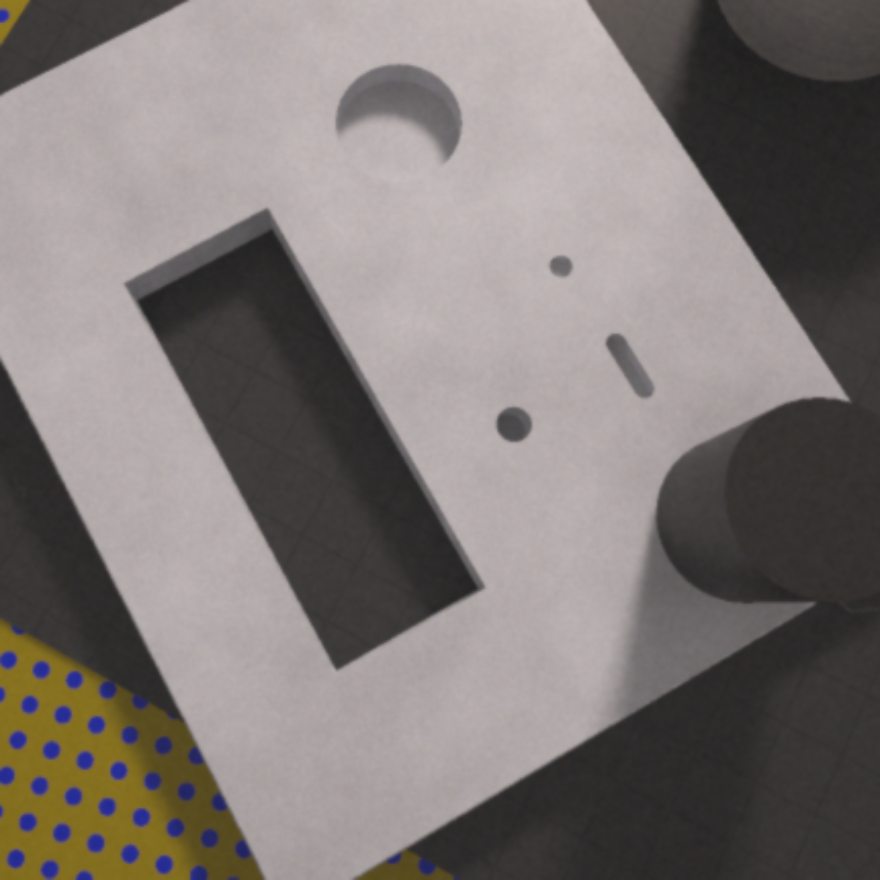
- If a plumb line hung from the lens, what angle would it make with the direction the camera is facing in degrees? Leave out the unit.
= 10
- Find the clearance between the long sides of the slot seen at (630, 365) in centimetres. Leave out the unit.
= 0.5
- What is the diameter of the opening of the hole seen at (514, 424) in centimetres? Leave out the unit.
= 0.9
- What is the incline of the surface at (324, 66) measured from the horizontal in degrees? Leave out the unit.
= 0
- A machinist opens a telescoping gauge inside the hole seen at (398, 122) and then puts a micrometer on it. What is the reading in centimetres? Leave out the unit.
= 3.3
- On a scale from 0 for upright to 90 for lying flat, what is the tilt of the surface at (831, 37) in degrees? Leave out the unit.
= 2
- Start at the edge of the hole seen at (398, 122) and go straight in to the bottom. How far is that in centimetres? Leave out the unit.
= 1.0
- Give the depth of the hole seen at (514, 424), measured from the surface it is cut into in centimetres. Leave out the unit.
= 1.1
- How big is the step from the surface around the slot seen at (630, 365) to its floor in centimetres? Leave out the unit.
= 0.6
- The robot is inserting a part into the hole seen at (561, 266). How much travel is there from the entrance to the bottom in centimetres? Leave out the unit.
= 0.4
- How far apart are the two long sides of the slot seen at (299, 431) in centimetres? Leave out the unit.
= 4.2
